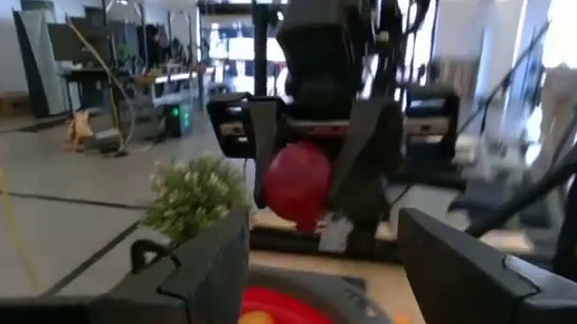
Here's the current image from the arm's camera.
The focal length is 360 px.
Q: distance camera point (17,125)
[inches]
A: Roughly 227.2 in
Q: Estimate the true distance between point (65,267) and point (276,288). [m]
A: Roughly 2.587 m
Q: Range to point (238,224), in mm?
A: Roughly 93 mm
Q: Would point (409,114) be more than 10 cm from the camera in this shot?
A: Yes
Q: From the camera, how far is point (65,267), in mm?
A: Roughly 2357 mm
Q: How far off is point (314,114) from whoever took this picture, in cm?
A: Roughly 27.0 cm
